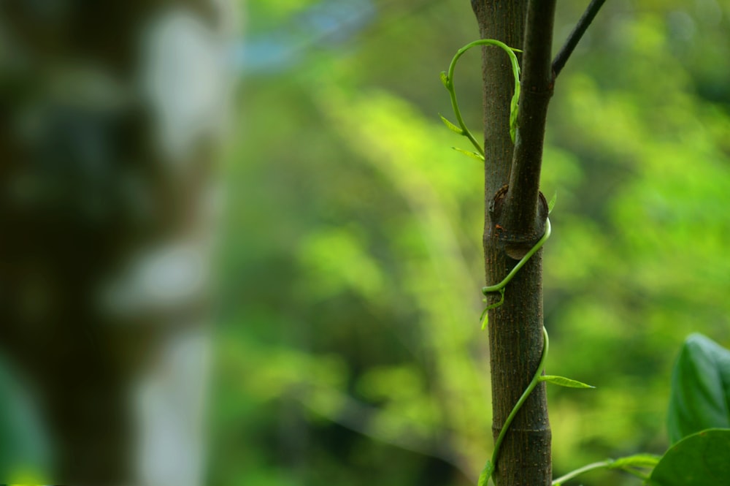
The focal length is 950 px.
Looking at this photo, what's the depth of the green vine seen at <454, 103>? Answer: Approximately 417 mm
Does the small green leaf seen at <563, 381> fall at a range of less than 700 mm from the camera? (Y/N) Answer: Y
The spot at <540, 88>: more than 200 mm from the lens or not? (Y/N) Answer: Y
